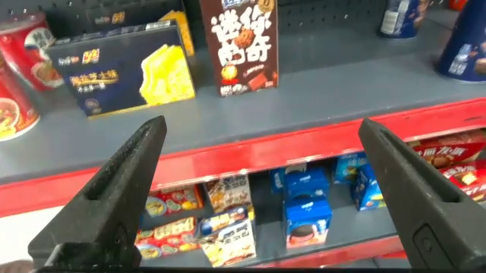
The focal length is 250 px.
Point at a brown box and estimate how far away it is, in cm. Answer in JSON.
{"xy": [240, 20], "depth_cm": 28.9}
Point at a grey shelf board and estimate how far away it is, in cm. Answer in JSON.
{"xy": [357, 75], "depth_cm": 37.8}
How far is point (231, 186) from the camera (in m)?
0.60
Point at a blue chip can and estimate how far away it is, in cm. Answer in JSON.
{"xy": [461, 65], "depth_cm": 33.3}
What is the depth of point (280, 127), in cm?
30.2
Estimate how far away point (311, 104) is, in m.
0.33
